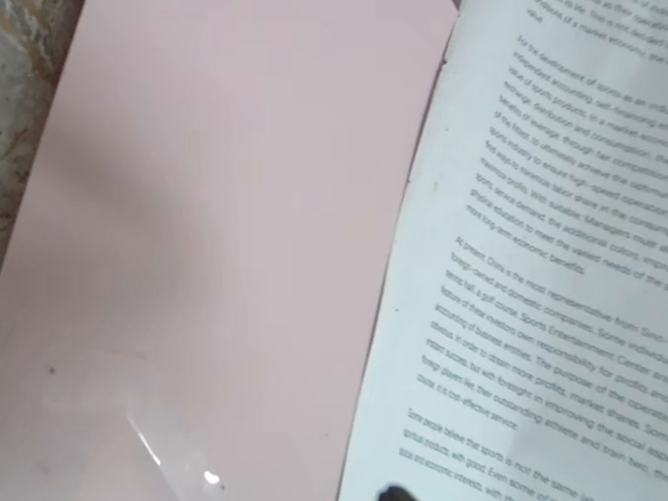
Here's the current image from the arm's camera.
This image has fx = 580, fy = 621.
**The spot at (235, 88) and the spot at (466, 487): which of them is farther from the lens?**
the spot at (466, 487)

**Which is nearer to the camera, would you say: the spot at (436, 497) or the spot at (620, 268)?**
the spot at (436, 497)

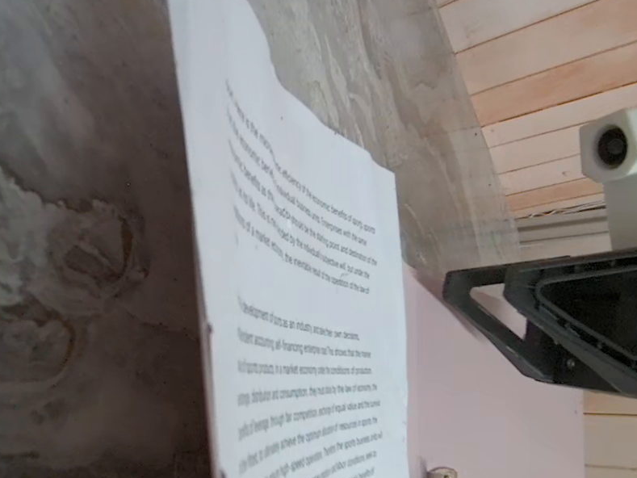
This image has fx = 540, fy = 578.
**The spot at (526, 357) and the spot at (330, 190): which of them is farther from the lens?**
the spot at (526, 357)

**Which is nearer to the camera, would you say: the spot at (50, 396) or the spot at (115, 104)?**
the spot at (50, 396)

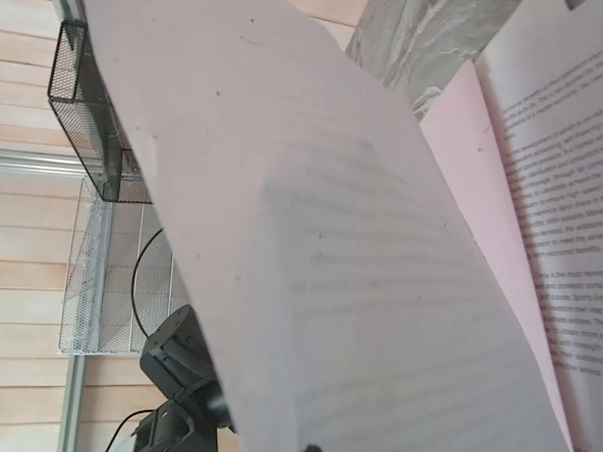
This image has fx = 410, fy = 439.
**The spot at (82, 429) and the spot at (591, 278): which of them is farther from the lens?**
the spot at (82, 429)

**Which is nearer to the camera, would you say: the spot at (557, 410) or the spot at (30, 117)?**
the spot at (557, 410)

